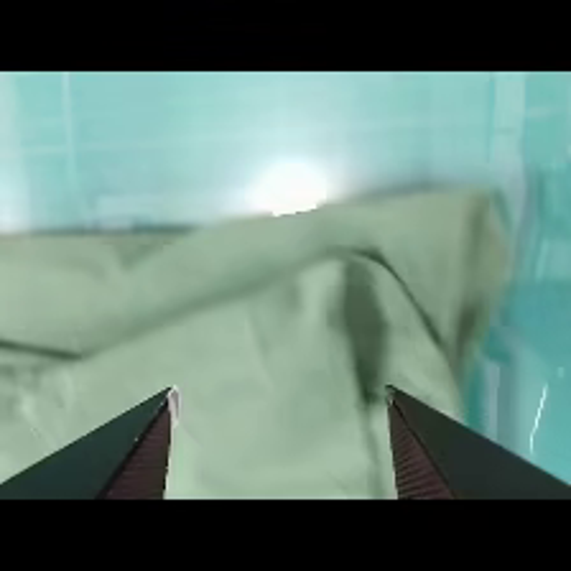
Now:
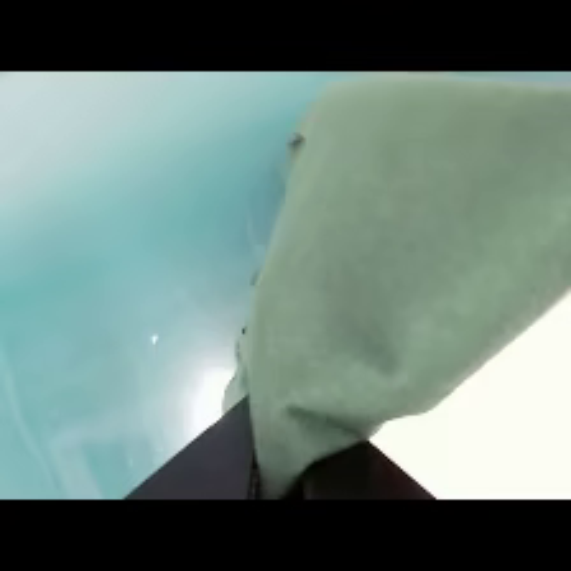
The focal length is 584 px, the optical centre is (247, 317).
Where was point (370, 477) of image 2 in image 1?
on the gripper
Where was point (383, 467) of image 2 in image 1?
on the gripper
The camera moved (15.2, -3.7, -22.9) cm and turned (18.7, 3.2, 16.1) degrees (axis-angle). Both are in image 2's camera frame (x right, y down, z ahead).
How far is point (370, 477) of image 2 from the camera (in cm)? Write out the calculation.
Match in image 1: it moves with the camera, so can't triangulate
Estimated depth ≈ 11.4 cm
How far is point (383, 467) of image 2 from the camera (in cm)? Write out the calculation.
Match in image 1: it moves with the camera, so can't triangulate
Estimated depth ≈ 11.8 cm
